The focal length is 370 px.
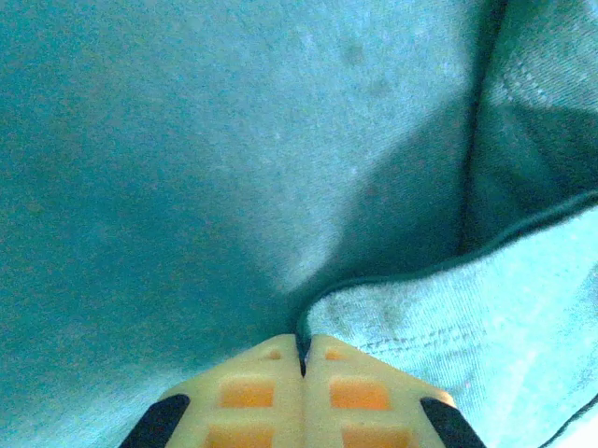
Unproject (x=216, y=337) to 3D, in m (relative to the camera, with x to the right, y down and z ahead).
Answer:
(-0.022, 0.030, 0.096)

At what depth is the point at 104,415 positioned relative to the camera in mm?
92

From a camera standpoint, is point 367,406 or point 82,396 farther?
point 82,396

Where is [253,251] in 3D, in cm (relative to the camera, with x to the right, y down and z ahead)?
(-1.2, 0.7, 9.5)

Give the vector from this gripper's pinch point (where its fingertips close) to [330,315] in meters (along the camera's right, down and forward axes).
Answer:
(0.007, -0.010, 0.003)

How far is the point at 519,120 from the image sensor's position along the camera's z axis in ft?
0.329

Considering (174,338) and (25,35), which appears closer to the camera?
(25,35)

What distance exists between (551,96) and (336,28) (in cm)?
6.1

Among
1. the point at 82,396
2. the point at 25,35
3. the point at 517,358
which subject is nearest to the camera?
the point at 25,35

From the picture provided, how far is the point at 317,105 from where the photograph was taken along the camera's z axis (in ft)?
0.301

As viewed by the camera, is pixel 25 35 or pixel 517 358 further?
pixel 517 358

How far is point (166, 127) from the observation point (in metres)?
0.081

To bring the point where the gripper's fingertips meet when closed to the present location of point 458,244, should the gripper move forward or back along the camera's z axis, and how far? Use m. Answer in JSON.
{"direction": "forward", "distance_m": 0.025}

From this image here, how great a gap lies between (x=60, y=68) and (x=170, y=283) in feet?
0.168

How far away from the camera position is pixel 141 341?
0.090 metres

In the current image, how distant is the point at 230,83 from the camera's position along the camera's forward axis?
8.4 cm

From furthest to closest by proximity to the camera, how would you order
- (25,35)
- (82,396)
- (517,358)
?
(517,358)
(82,396)
(25,35)

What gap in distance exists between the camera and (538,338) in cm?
12.4

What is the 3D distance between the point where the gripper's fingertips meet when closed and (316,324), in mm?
9

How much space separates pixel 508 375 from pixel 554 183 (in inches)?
2.50

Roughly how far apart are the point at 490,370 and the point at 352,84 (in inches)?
3.75

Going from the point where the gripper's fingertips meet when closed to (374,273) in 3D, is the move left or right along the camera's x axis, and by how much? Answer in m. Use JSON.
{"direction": "right", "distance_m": 0.021}

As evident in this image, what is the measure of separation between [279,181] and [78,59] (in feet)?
0.164

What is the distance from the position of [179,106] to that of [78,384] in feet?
0.233

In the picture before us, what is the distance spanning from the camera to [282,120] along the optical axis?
9.0cm

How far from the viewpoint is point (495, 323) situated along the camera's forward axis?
10.4cm

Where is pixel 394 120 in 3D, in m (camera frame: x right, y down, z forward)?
(0.027, -0.028, 0.100)
